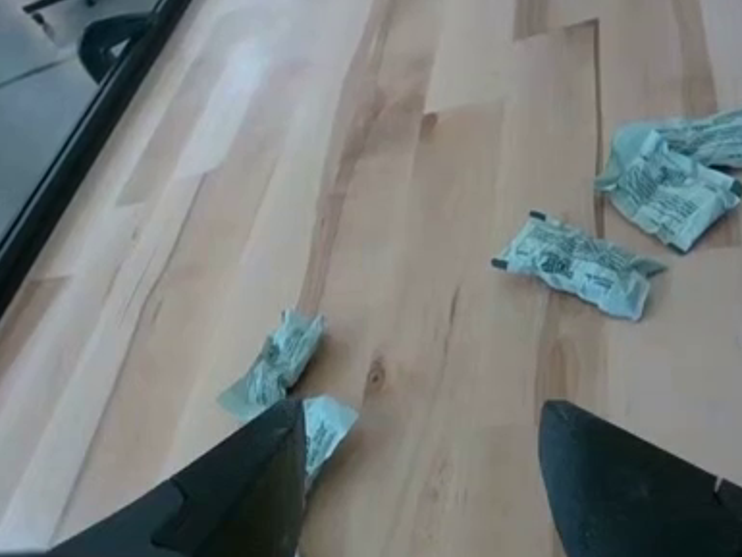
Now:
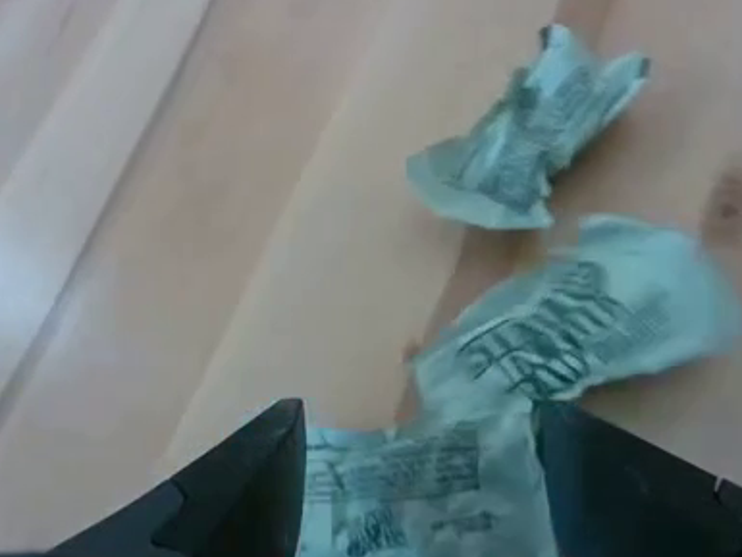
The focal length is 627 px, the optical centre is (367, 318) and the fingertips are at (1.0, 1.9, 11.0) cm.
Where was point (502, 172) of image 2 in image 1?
[264, 390]
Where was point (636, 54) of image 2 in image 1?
[320, 316]
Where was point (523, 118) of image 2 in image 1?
[273, 360]
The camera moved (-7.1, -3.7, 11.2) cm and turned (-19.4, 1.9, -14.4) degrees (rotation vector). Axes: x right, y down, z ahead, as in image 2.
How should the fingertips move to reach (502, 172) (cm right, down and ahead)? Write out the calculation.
Match in image 1: (264, 390)
Lens distortion: small
Without the rotation = (264, 390) rotated by (19.4, -1.9, 14.4) degrees = (252, 145)
Shift in x = 252 - 502 = -250 px
Pixels from centre = 252 - 367 = -115 px
Depth = (focal length · move right - pixels from centre · move ahead) / shift = (627 · (-7.1) - (-115) · 11.2) / (-250) = (-4451.7 - (-1288)) / (-250) = -3163.7 / (-250) = 12.7 cm
Right of the camera = (x - centre x) · depth / focal length = (502 - 367) · 12.7 / 627 = 2.7 cm
Down from the camera = (y - centre y) · depth / focal length = (172 - 318) · 12.7 / 627 = -3.0 cm
Offset = (right, down, depth) - fingertips = (2.7, -3.0, 12.7) - (1.0, 1.9, 11.0) = (1.7, -4.9, 1.7) cm
Would the fingertips close on that exact spot? no
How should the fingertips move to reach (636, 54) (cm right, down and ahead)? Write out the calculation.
Match in image 1: (320, 316)
Lens distortion: small
Without the rotation = (320, 316) rotated by (19.4, -1.9, 14.4) degrees = (325, 81)
Shift in x = 325 - 636 = -311 px
Pixels from centre = 325 - 367 = -42 px
Depth = (focal length · move right - pixels from centre · move ahead) / shift = (627 · (-7.1) - (-42) · 11.2) / (-311) = (-4451.7 - (-470.4)) / (-311) = -3981.3 / (-311) = 12.8 cm
Right of the camera = (x - centre x) · depth / focal length = (636 - 367) · 12.8 / 627 = 5.5 cm
Down from the camera = (y - centre y) · depth / focal length = (54 - 318) · 12.8 / 627 = -5.4 cm
Offset = (right, down, depth) - fingertips = (5.5, -5.4, 12.8) - (1.0, 1.9, 11.0) = (4.5, -7.3, 1.8) cm
Would the fingertips close on that exact spot? no
